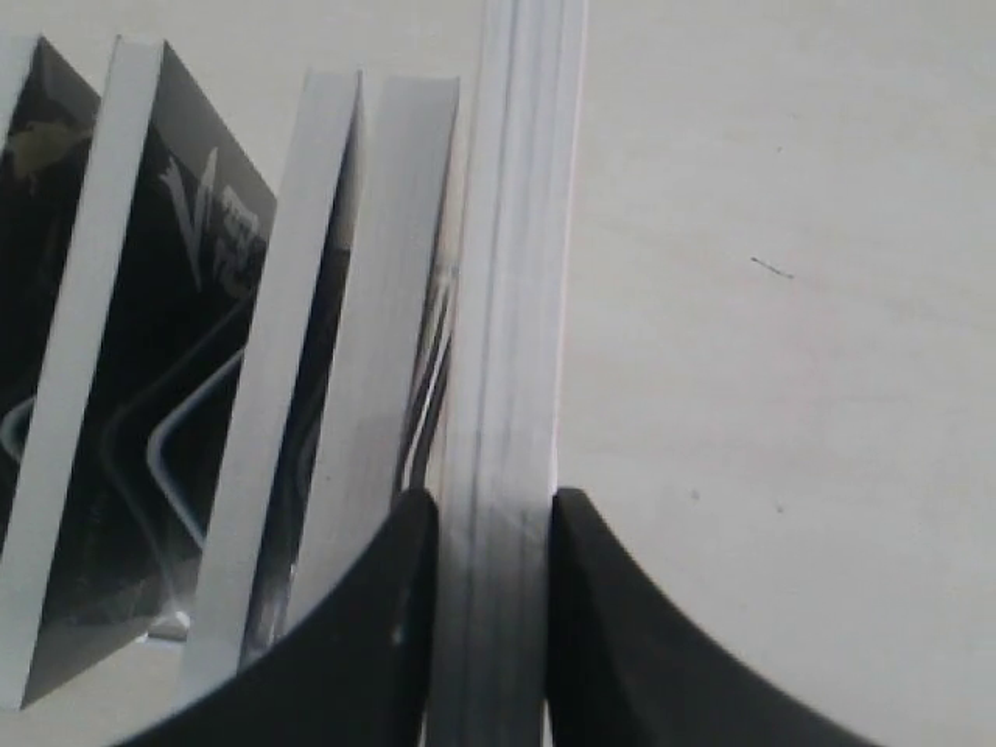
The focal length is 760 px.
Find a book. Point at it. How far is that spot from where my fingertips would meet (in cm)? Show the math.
Where the fingertips would meet: pixel (491, 544), depth ~ 12.0 cm
Book: pixel (175, 217), depth ~ 19.2 cm
Forward = object depth - fingertip depth = 19.2 - 12.0 = 7.2 cm
Right of the fingertips ~ -7.9 cm
Down from the fingertips ~ -6.3 cm
Distance = sqrt(forward**2 + right**2 + down**2) = sqrt(7.2**2 + (-7.9)**2 + (-6.3)**2) = 12.4 cm
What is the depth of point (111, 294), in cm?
16.5
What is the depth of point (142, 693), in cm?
34.9
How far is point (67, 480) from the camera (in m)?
0.16
